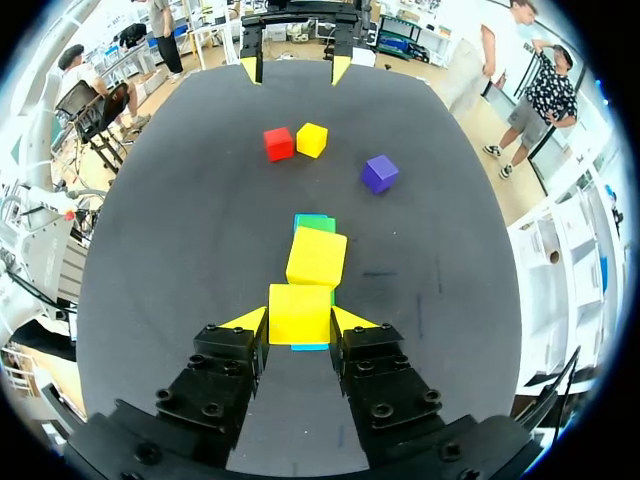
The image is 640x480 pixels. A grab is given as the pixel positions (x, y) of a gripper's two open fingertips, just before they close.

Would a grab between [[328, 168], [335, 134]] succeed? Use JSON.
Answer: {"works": false, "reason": "slips"}

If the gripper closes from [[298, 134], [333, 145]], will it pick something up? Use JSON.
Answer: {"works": true}

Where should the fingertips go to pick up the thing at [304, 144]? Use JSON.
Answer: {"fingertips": [[292, 134], [336, 151]]}

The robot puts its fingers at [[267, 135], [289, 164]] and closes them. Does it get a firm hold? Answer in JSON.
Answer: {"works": true}

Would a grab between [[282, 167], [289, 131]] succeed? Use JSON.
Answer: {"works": true}

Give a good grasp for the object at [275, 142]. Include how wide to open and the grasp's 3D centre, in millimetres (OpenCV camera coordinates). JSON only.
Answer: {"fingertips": [[251, 160], [296, 133]], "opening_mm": 76, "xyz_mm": [-43, -117, 262]}

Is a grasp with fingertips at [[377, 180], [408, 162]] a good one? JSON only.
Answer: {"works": false, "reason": "finger_hits_object"}

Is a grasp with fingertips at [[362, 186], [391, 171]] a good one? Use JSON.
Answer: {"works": true}

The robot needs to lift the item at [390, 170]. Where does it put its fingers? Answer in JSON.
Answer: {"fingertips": [[372, 198], [399, 176]]}

